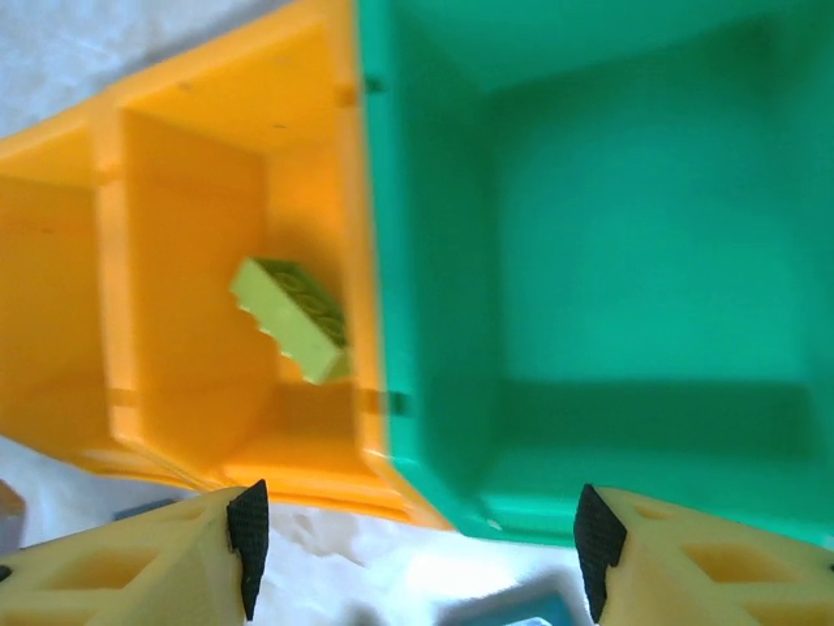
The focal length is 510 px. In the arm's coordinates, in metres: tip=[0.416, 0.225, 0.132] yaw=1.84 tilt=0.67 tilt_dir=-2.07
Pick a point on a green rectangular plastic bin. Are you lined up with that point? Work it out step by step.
Green rectangular plastic bin: at (587, 261)
Going straight down, the gripper lands at: (569, 410)
Error right in the picture ≈ 0.007 m
Error up in the picture ≈ 0.055 m
Picture right, in the arm's axes = (cos(yaw), sin(yaw)) = (cos(1.84), sin(1.84)) = (-0.266, 0.964)
Picture up, in the arm's axes = (-sin(yaw), cos(yaw)) = (-0.964, -0.266)
Move = error right × picture right + error up × picture up = 0.007 × (-0.266, 0.964) + 0.055 × (-0.964, -0.266) = (-0.055, -0.008) m
Target = tip + move = (0.416, 0.225) + (-0.055, -0.008) = (0.361, 0.217) m
Distance to move = √((-0.055)² + (-0.008)²) = 0.056 m
Lined up (within 0.02 m)? 0.056 ≥ 0.02, so no
